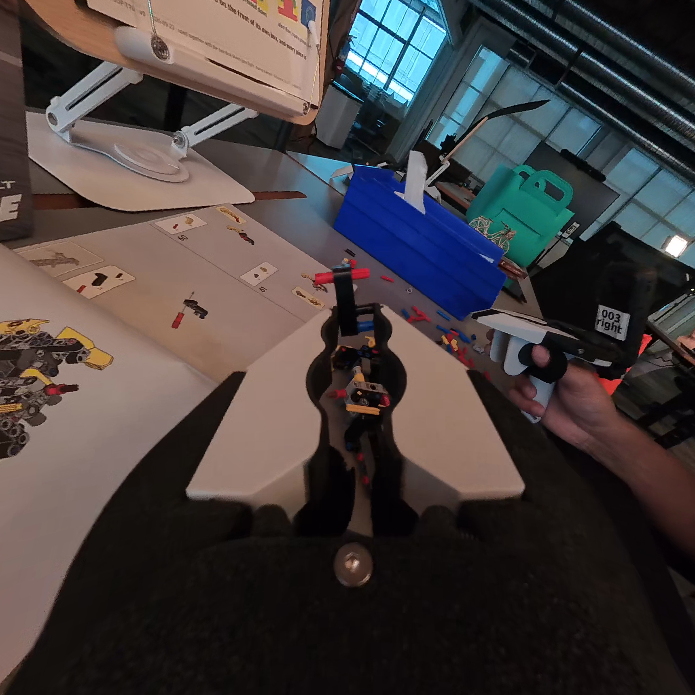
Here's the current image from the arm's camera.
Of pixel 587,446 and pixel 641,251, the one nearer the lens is pixel 587,446.
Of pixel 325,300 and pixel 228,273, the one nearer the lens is pixel 228,273.
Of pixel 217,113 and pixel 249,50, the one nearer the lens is pixel 249,50.
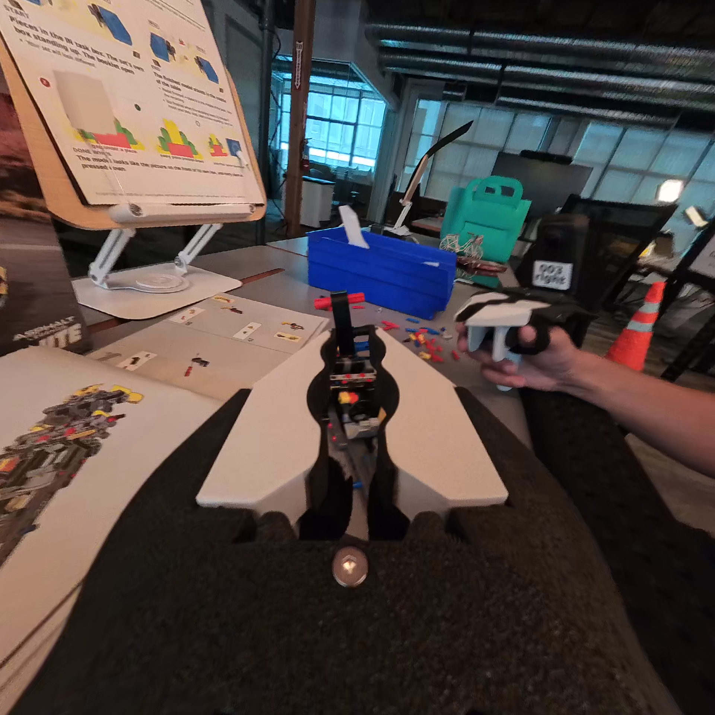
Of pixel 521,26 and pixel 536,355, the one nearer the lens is pixel 536,355.
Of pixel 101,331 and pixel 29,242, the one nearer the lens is pixel 29,242.
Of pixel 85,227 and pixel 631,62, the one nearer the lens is pixel 85,227.
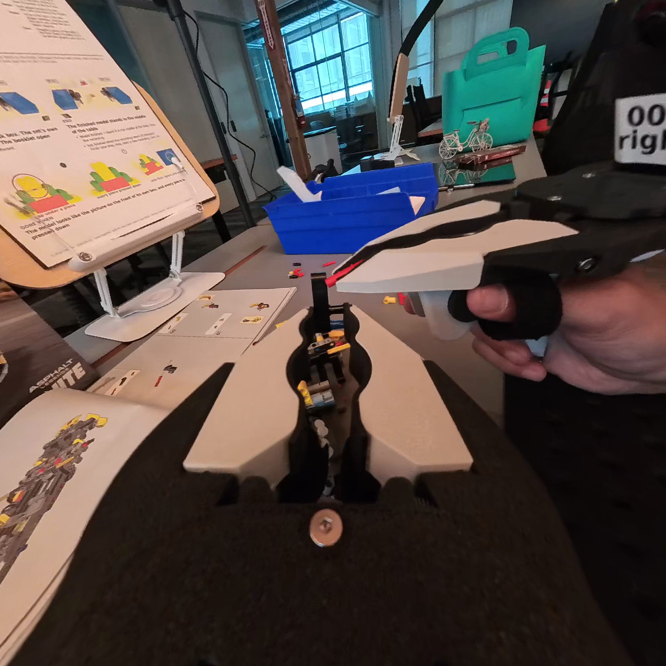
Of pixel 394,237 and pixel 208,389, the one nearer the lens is pixel 208,389.
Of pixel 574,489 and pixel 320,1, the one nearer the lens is pixel 574,489.
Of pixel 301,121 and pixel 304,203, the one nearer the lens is pixel 304,203.
